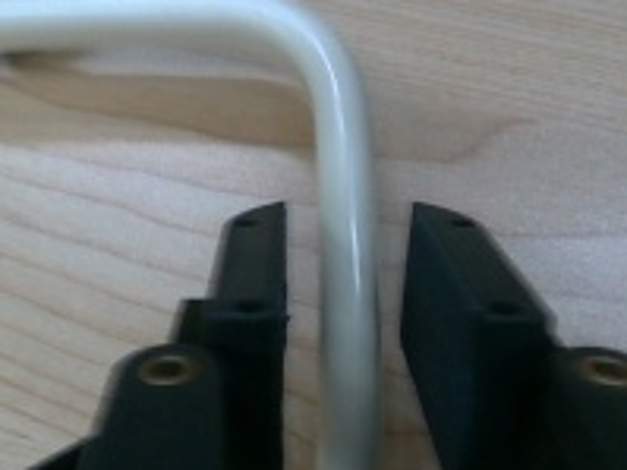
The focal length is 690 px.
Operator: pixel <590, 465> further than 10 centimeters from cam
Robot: nope
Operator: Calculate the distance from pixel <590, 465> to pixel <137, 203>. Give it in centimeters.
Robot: about 10.2 centimeters
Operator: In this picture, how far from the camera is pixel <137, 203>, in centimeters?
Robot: about 13.9 centimeters
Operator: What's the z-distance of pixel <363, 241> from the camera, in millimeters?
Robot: about 103 millimeters
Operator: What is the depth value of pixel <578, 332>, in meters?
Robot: about 0.125 meters
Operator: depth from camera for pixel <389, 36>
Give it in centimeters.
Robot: about 15.0 centimeters
